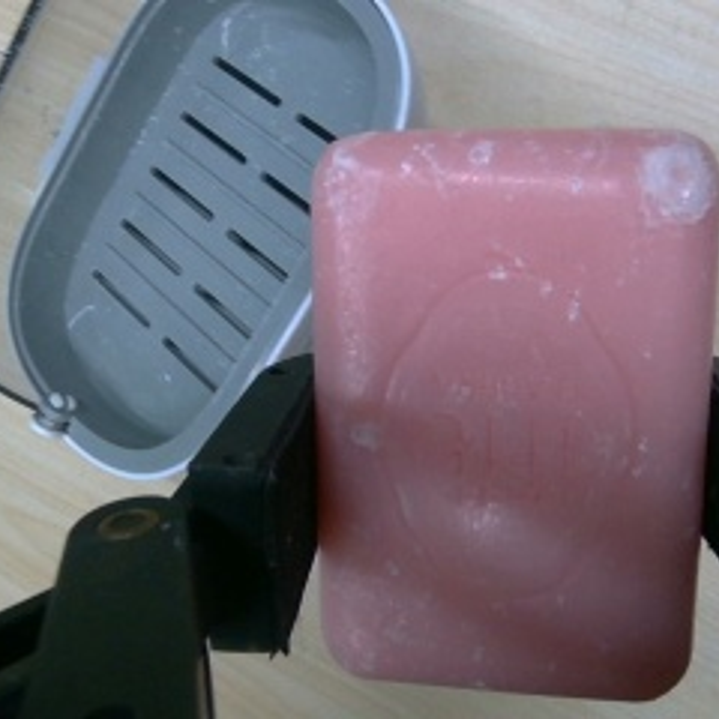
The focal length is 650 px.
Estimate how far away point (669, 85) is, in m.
0.176
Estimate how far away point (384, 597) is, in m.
0.083
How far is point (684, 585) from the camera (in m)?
0.081
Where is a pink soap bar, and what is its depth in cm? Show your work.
Location: (516, 247)
Edges: (318, 402), (704, 418)
Apparent size = sqrt((704 - 318)**2 + (418 - 402)**2) = 386 px
Physical size ~ 4.8 cm
Depth = focal length * physical size / apparent size = 650 * 4.8 / 386 = 8.1 cm
